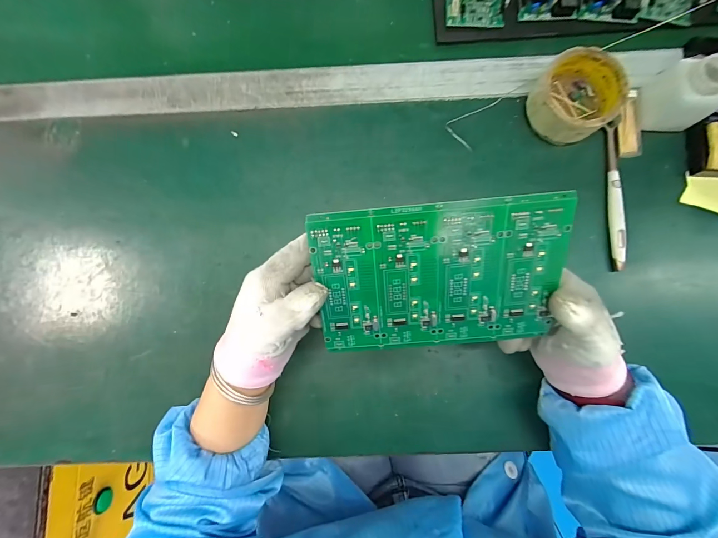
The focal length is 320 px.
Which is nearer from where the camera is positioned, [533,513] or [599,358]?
[599,358]

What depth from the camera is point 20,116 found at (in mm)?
403

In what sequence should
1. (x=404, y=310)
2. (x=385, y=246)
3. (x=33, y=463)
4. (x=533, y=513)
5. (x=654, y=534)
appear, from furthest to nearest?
1. (x=533, y=513)
2. (x=33, y=463)
3. (x=654, y=534)
4. (x=404, y=310)
5. (x=385, y=246)

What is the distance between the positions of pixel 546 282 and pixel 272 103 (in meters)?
0.36

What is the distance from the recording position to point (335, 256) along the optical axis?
0.23 meters

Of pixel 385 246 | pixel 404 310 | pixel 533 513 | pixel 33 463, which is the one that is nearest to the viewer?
pixel 385 246

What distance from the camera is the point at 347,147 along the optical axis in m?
0.38

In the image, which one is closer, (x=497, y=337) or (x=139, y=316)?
(x=497, y=337)

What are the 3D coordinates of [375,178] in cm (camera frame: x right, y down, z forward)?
(1.9, -10.5, 37.5)

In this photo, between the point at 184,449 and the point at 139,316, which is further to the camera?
the point at 139,316

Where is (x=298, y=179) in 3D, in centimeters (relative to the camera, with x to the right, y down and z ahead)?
(-7.0, -10.5, 38.2)

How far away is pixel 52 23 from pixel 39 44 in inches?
1.25

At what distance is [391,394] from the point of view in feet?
1.15

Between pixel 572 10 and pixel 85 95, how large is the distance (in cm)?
60.2

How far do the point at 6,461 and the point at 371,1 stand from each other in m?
0.69

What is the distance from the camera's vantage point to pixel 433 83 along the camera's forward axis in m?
0.39

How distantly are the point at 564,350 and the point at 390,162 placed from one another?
258 mm

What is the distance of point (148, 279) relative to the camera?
14.92 inches

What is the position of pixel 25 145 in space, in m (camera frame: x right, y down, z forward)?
(-0.406, -0.151, 0.396)

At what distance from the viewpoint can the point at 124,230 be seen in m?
0.39

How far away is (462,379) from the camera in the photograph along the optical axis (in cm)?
35.3

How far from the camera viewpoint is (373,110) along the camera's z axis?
0.38 metres

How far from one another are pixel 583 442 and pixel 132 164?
0.56m
